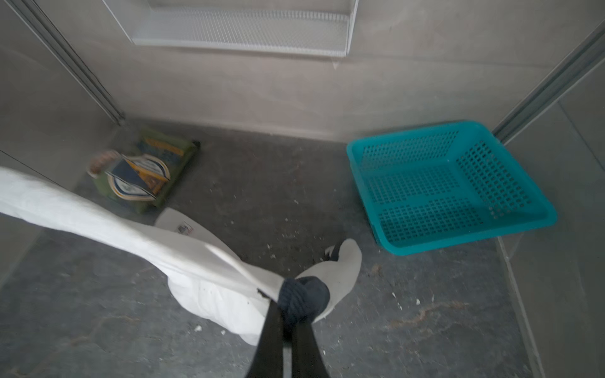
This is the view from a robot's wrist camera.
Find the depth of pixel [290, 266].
~48.2 centimeters

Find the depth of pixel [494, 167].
~51.4 centimeters

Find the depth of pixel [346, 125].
~60.6 centimeters

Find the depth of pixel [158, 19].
~42.2 centimeters

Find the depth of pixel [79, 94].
~64.2 centimeters

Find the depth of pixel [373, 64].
~45.9 centimeters

